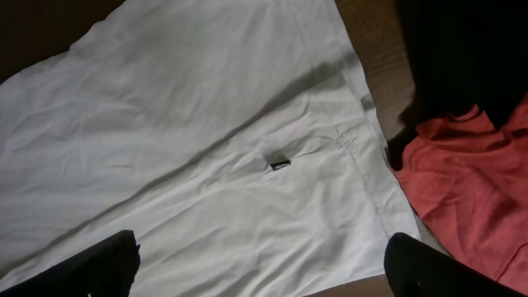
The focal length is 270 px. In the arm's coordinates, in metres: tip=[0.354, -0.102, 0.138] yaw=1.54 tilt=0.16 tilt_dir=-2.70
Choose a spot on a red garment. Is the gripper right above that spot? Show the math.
Red garment: pixel (463, 176)
Spot straight below the gripper: (274, 141)
Gap right in the picture ≈ 0.154 m
Gap up in the picture ≈ -0.021 m
Picture right, in the arm's axes = (cos(yaw), sin(yaw)) = (cos(1.54), sin(1.54)) = (0.031, 1.000)
Picture up, in the arm's axes = (-sin(yaw), cos(yaw)) = (-1.000, 0.031)
Move = gap right × picture right + gap up × picture up = 0.154 × (0.031, 1.000) + (-0.021) × (-1.000, 0.031) = (0.026, 0.153) m
New position = tip + move = (0.354, -0.102) + (0.026, 0.153) = (0.380, 0.051) m
Distance to move = √(0.026² + 0.153²) = 0.155 m
Lined up (within 0.02 m)? 0.155 ≥ 0.02, so no
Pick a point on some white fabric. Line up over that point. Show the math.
White fabric: pixel (125, 157)
Spot straight below the gripper: (274, 141)
Gap right in the picture ≈ -0.139 m
Gap up in the picture ≈ -0.019 m
Picture right, in the arm's axes = (cos(yaw), sin(yaw)) = (cos(1.54), sin(1.54)) = (0.031, 1.000)
Picture up, in the arm's axes = (-sin(yaw), cos(yaw)) = (-1.000, 0.031)
Move = gap right × picture right + gap up × picture up = -0.139 × (0.031, 1.000) + (-0.019) × (-1.000, 0.031) = (0.015, -0.140) m
New position = tip + move = (0.354, -0.102) + (0.015, -0.140) = (0.369, -0.242) m
Distance to move = √(0.015² + (-0.140)²) = 0.141 m
Already lined up (within 0.02 m)? 0.141 ≥ 0.02, so no
